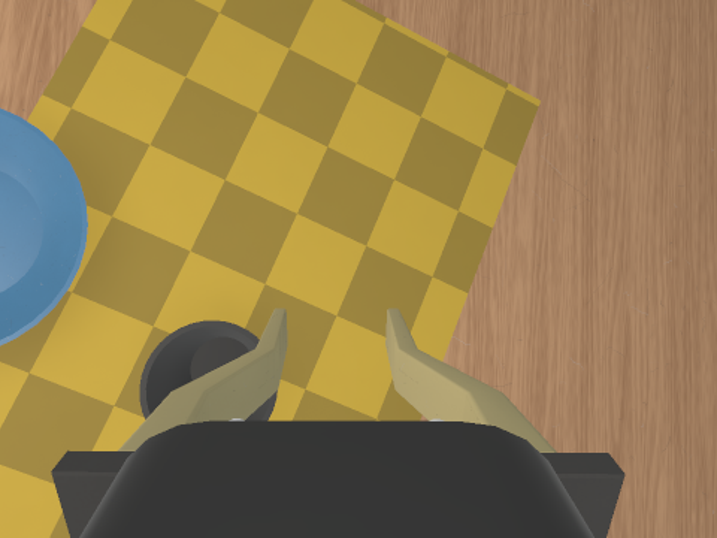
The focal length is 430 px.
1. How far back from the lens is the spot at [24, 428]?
approx. 25.5 cm
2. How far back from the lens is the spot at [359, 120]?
approx. 32.3 cm
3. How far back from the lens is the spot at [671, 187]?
approx. 38.3 cm
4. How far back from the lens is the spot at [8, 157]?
approx. 25.8 cm
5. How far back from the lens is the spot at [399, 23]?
approx. 33.9 cm
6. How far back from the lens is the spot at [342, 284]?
approx. 30.9 cm
